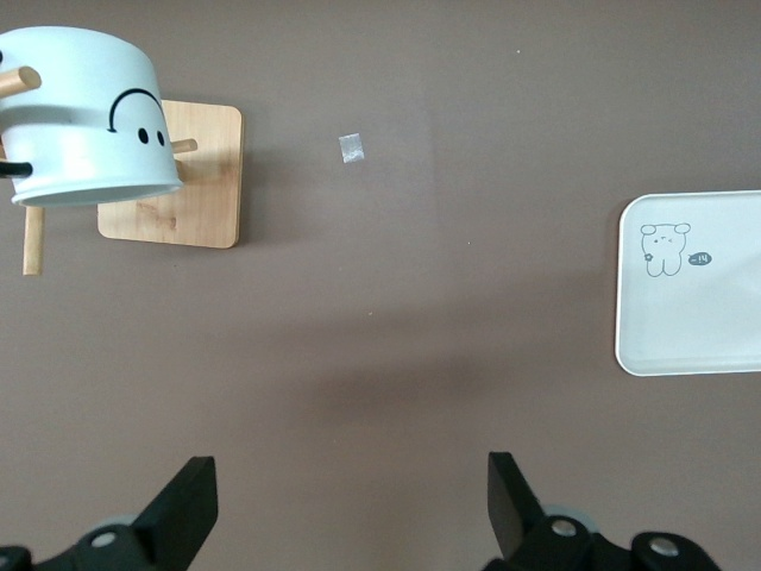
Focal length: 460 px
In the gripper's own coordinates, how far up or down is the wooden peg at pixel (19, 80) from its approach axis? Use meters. Up by 0.151 meters
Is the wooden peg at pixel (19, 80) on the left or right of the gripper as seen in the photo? Left
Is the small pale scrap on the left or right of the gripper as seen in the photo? Left
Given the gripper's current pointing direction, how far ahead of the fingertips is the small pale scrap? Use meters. 0.386 meters
